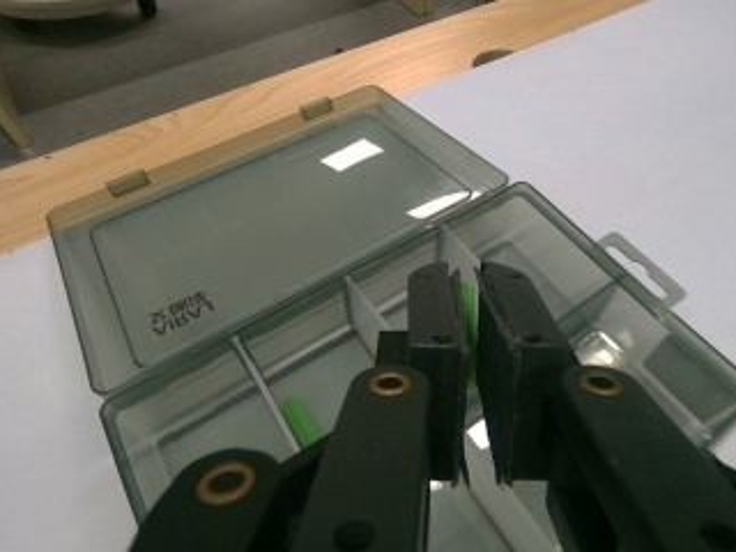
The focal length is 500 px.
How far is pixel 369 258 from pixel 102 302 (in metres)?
0.12

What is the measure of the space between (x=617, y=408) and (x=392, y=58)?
0.38 metres

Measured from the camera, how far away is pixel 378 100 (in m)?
0.31

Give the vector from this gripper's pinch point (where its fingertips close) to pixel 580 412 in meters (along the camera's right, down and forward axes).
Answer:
(0.008, 0.010, -0.050)

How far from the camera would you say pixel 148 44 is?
152.9 centimetres

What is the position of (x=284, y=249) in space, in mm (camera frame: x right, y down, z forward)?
(-41, -13, 255)

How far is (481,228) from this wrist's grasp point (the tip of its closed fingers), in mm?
141

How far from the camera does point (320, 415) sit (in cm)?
21.2

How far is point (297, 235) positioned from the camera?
260 millimetres

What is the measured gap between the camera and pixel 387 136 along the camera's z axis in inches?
11.65

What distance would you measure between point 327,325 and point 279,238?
0.06 metres

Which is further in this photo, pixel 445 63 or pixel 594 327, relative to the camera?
pixel 445 63

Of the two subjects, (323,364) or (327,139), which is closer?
(323,364)

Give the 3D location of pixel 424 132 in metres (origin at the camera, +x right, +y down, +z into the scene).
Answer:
(0.033, -0.083, 0.285)

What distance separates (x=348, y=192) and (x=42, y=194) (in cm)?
19.6

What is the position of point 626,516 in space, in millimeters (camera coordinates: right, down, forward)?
(28, 26, 51)

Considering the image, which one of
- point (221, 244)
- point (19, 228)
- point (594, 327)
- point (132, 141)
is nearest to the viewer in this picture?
point (594, 327)

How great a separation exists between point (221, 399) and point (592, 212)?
213 mm

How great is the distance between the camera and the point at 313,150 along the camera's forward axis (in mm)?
297

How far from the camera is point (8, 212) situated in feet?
1.04

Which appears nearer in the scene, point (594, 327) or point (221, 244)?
point (594, 327)

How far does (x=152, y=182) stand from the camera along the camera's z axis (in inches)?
11.32

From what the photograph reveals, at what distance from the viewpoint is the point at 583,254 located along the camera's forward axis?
0.21 metres

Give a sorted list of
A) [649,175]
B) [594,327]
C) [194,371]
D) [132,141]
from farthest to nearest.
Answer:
1. [132,141]
2. [649,175]
3. [594,327]
4. [194,371]

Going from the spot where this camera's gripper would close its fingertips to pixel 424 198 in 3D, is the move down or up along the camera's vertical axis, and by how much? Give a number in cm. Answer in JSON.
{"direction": "up", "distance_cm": 4.8}

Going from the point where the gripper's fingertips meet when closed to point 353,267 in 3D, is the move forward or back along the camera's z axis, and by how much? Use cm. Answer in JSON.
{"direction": "forward", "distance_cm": 9.4}

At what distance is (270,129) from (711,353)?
0.26m
